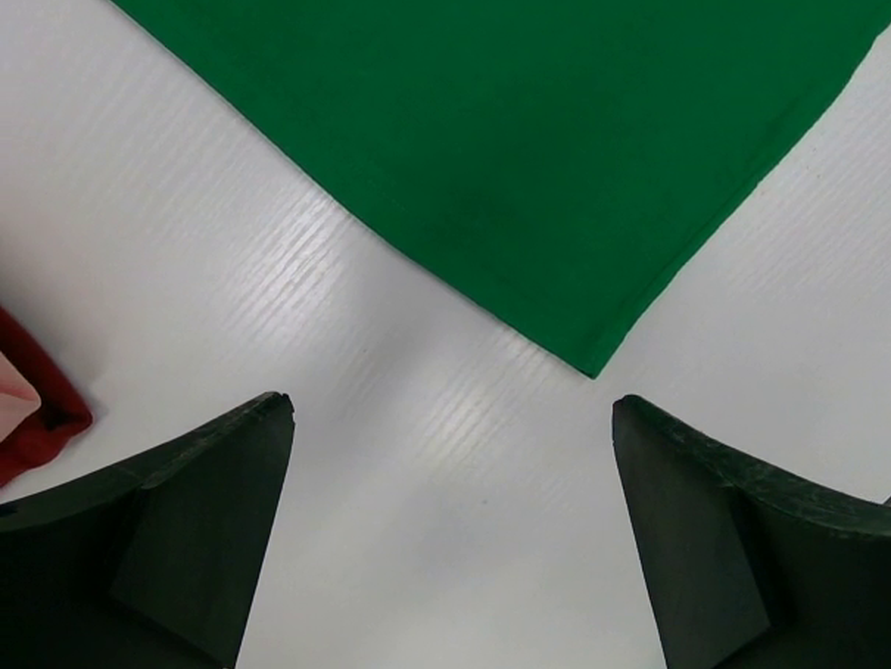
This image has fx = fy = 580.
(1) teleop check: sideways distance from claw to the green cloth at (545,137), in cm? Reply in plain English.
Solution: With respect to the gripper tips, the lateral displacement of the green cloth at (545,137) is 3.5 cm to the right.
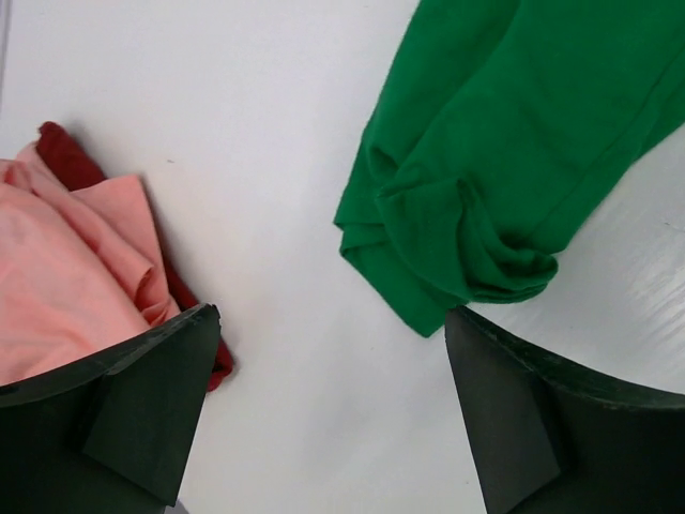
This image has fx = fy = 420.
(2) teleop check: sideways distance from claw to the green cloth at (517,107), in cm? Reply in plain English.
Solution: With respect to the gripper tips, the lateral displacement of the green cloth at (517,107) is 7.3 cm to the right.
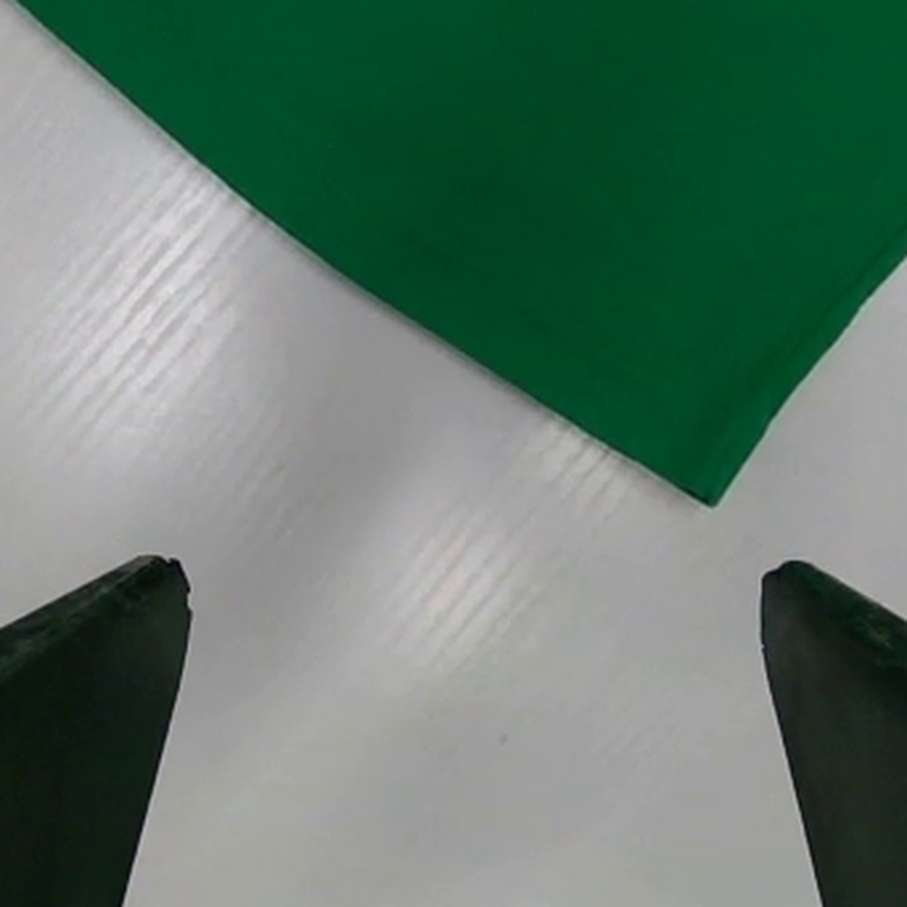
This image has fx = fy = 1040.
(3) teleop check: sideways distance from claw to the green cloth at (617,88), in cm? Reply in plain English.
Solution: With respect to the gripper tips, the lateral displacement of the green cloth at (617,88) is 2.9 cm to the right.
